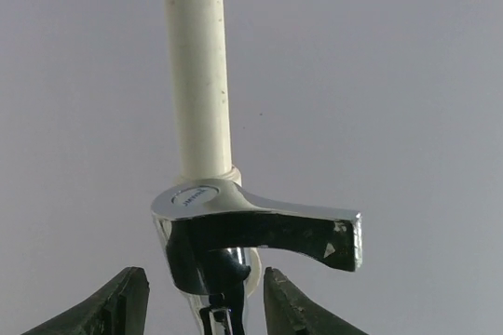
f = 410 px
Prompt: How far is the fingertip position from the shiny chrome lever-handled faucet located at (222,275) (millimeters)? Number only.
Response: 26

